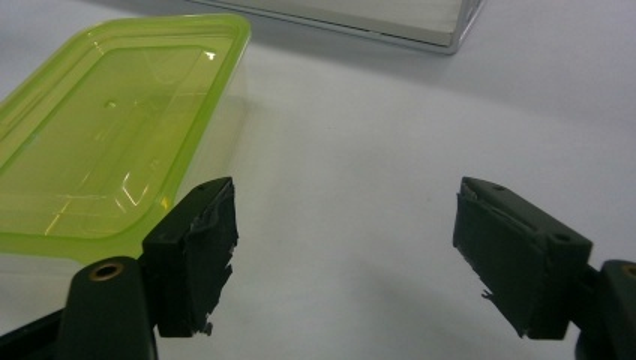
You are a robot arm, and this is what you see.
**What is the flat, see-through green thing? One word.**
Lid

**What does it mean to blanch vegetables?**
Boil briefly, then chill quickly.

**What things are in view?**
A container with a green lid, part of another clear-sided object, and two dark gripper fingers over a pale surface.

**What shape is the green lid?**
Rectangular with rounded corners.

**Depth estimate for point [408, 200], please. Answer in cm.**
15.8

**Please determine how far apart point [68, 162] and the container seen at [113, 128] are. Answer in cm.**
3.3

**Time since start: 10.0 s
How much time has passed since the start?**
10.0 s

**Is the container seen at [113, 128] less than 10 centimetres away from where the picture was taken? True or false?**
false

